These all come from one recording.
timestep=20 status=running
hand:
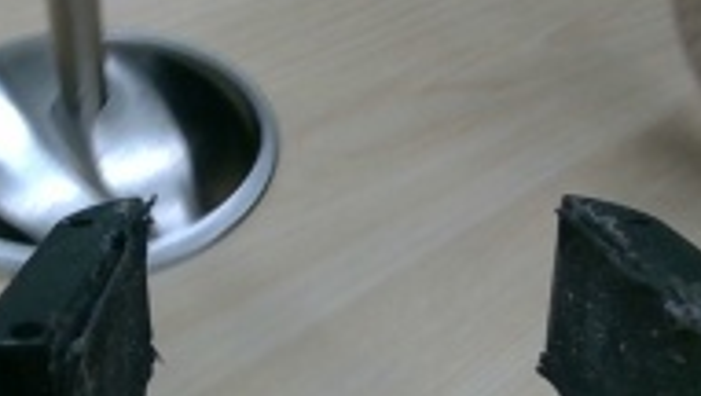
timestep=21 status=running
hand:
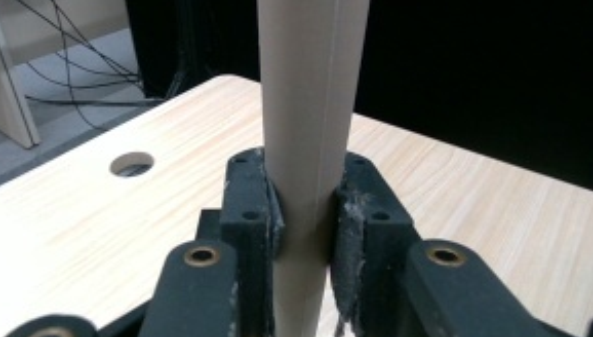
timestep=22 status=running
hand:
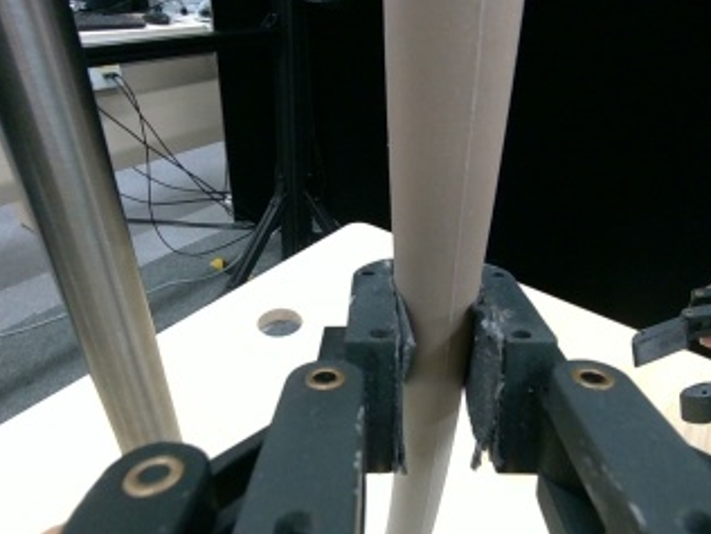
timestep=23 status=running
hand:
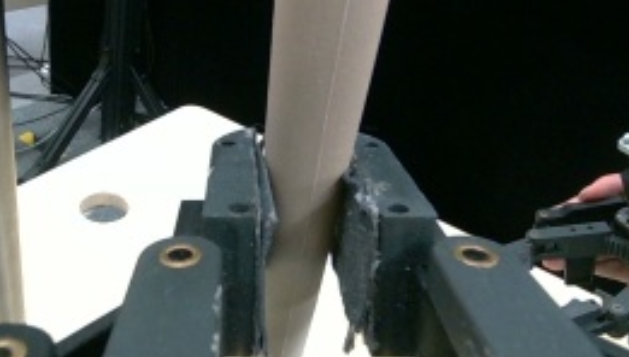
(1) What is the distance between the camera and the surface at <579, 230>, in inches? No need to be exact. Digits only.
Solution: 14
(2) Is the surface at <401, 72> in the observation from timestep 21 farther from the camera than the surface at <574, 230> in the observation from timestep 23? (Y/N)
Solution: Y
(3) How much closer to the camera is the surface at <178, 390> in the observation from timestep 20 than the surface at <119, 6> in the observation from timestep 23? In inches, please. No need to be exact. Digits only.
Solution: 44
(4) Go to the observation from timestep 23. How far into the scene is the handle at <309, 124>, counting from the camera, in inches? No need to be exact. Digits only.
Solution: 3
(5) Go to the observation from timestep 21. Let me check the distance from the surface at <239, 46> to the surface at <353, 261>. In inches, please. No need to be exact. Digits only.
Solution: 56
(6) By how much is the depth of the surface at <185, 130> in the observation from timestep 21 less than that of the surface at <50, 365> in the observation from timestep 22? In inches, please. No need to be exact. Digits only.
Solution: 32
